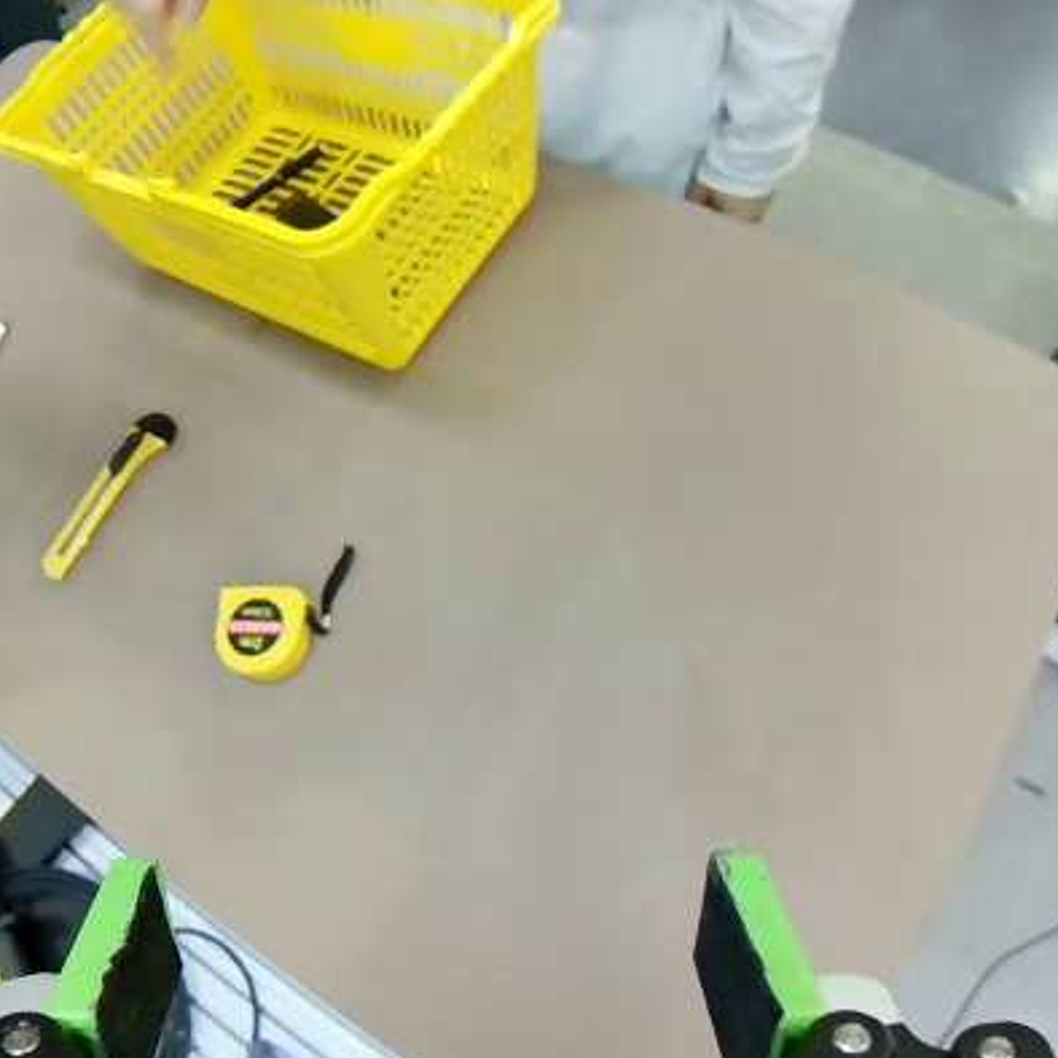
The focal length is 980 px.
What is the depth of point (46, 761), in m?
0.630
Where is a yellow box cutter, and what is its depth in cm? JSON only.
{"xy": [154, 430], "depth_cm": 69.4}
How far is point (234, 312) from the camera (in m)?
0.731
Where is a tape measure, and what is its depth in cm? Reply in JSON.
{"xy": [269, 624], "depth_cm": 60.3}
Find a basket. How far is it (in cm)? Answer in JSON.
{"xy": [369, 81], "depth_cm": 69.9}
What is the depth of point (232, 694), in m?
0.616
